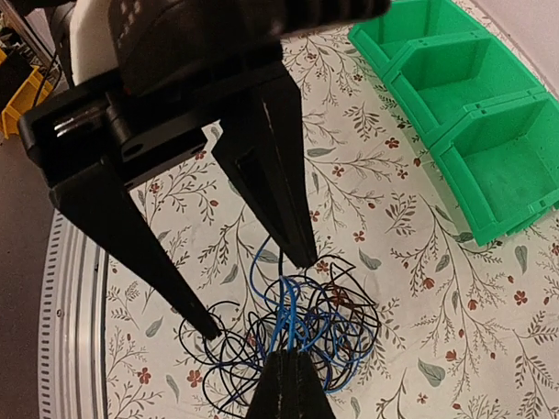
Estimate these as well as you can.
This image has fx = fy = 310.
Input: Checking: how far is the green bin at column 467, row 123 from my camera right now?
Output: 27.0 cm
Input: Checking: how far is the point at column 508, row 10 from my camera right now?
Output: 41.6 cm
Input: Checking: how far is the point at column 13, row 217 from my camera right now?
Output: 43.9 cm
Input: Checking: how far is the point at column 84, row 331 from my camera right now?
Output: 32.4 cm
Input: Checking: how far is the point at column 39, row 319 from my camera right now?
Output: 33.9 cm
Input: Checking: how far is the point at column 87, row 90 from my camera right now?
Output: 8.3 cm
